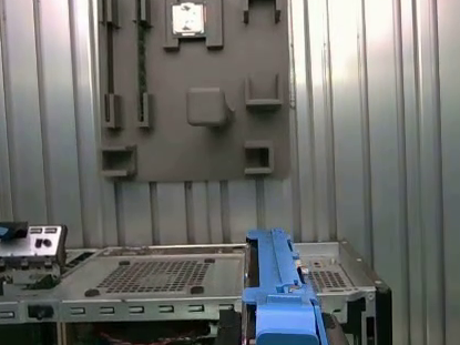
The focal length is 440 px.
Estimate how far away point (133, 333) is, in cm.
46.4
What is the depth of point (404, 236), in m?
0.490
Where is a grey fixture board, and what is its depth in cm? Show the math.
Location: (194, 51)
Edge pixels: (101, 83), (288, 78)
Size in pixels = √((288 - 101)² + (83 - 78)²) = 187 px
Real size ≈ 20.1 cm
Depth = focal length · real size / size in pixels = 440 · 20.1 / 187 = 47.3 cm
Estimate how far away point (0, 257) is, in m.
0.361
